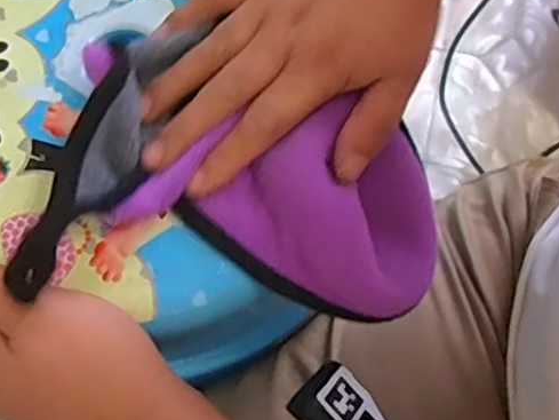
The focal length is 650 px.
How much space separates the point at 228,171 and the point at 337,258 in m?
0.063

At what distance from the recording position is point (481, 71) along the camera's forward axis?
1.991 ft

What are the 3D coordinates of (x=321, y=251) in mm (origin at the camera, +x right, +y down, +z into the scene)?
(19, 17, 285)

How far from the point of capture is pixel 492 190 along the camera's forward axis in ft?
1.532

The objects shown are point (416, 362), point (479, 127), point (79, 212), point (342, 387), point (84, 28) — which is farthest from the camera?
point (479, 127)

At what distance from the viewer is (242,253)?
0.966 feet

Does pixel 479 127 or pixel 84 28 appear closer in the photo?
pixel 84 28

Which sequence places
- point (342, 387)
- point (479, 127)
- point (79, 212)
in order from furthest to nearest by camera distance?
point (479, 127)
point (342, 387)
point (79, 212)

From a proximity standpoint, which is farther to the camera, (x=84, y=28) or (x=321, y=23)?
(x=84, y=28)

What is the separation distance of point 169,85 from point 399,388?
21.3cm

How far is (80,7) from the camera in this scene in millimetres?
337

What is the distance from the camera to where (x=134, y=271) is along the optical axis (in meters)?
0.295

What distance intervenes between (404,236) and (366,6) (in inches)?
4.23

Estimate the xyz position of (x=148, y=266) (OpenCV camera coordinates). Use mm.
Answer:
(-58, 24, 297)

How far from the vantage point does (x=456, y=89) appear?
0.603 metres

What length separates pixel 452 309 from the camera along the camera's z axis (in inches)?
15.66

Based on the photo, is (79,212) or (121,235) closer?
(79,212)

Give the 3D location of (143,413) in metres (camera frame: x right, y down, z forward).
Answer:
(-0.052, 0.077, 0.266)

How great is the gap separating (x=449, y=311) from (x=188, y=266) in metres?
0.180

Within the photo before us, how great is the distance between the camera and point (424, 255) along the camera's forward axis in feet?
1.003

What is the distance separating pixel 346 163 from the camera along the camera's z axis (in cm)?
29.2

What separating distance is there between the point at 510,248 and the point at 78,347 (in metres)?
0.274

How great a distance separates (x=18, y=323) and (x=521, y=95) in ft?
1.616
